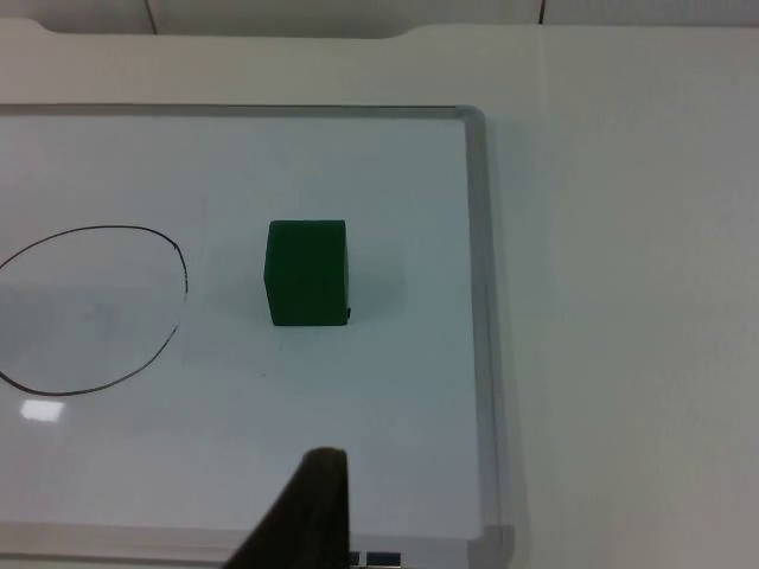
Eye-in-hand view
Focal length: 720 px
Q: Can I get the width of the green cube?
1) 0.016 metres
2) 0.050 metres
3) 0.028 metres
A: 2)
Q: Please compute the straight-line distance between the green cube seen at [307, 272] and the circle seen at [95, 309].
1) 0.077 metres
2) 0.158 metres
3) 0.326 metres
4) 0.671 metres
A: 2)
